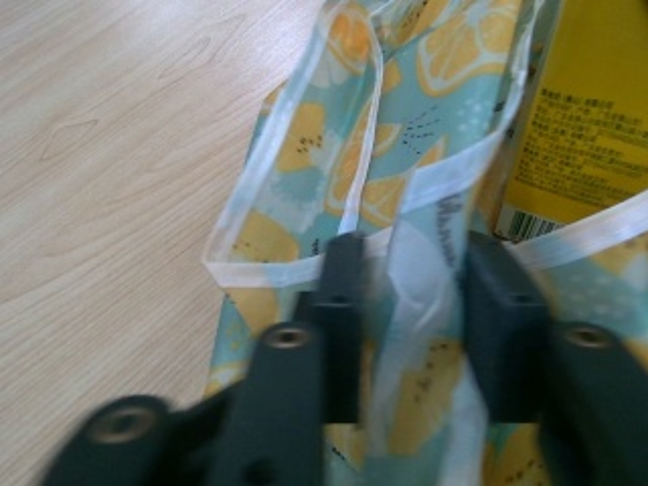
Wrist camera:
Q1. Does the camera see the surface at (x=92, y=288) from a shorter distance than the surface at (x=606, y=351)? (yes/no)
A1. No.

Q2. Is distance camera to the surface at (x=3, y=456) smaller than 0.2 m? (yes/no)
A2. Yes.

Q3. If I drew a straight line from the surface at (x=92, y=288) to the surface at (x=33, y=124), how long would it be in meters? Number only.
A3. 0.110

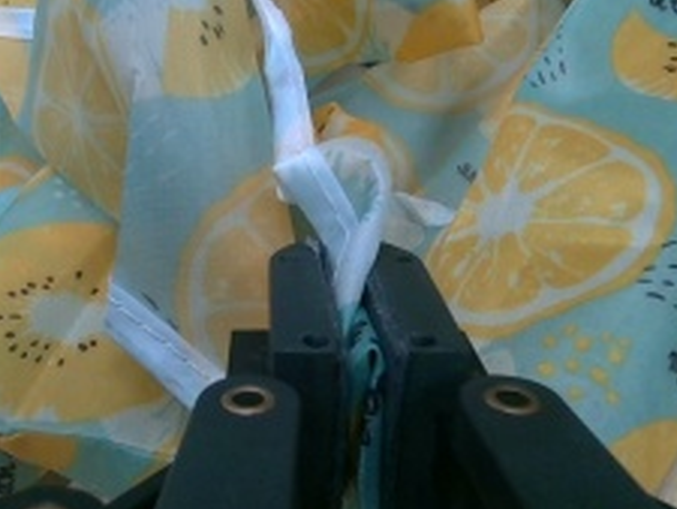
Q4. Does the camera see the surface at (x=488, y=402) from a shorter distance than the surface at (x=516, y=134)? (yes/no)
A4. Yes.

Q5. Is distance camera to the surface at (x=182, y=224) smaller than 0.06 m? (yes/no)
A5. No.

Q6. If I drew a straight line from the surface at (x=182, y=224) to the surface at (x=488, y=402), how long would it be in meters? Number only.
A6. 0.060

